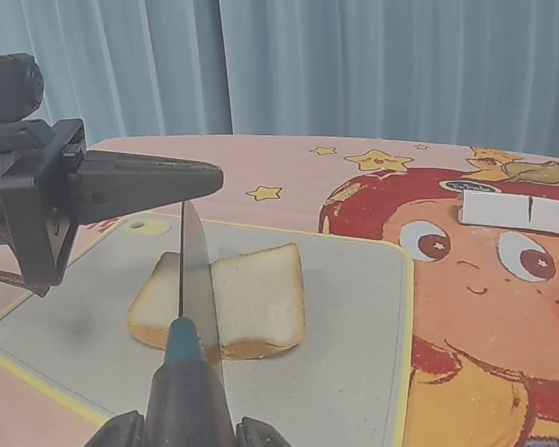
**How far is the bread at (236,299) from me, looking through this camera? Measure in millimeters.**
200 mm

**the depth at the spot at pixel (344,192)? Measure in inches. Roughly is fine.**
15 in

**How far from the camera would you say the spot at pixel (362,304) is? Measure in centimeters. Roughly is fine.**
22 cm

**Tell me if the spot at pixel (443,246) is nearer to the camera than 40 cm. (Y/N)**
Y

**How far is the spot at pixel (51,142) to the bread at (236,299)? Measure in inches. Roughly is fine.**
5 in

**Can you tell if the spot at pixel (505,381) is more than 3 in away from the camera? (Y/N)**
Y

